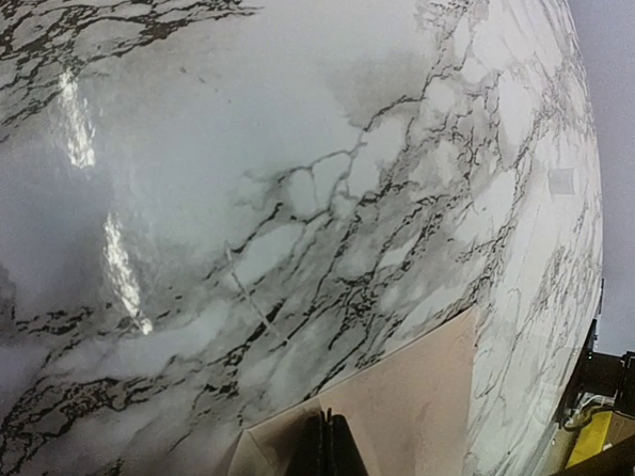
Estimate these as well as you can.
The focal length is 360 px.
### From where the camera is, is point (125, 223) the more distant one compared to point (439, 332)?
no

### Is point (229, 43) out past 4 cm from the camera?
yes

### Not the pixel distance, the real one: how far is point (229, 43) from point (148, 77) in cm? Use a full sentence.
In the real scene, point (229, 43) and point (148, 77) are separated by 2.2 cm, point to point.

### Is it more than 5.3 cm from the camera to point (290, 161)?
yes

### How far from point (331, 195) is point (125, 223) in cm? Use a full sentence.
Measured point to point, point (125, 223) and point (331, 195) are 5.3 cm apart.

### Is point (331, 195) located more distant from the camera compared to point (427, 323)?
no

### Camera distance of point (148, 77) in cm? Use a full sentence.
In this image, the depth of point (148, 77) is roughly 6.4 cm.

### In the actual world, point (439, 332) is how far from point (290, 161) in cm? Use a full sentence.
As the crow flies, point (439, 332) to point (290, 161) is 9.0 cm.

